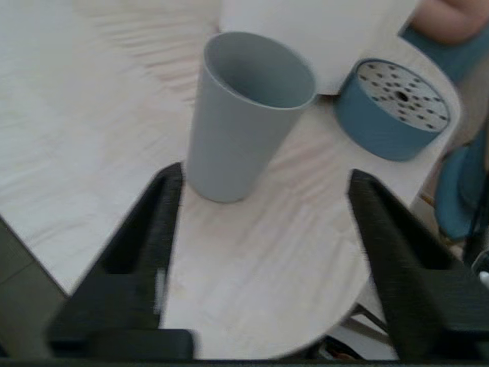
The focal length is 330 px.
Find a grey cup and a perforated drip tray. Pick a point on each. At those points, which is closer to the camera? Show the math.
Grey cup: at (243, 117), depth ≈ 20.9 cm
Perforated drip tray: at (393, 109), depth ≈ 35.6 cm
Depths: 20.9 < 35.6
Closer: grey cup
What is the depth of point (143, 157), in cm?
29.6
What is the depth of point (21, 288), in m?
0.912
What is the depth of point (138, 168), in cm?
28.7
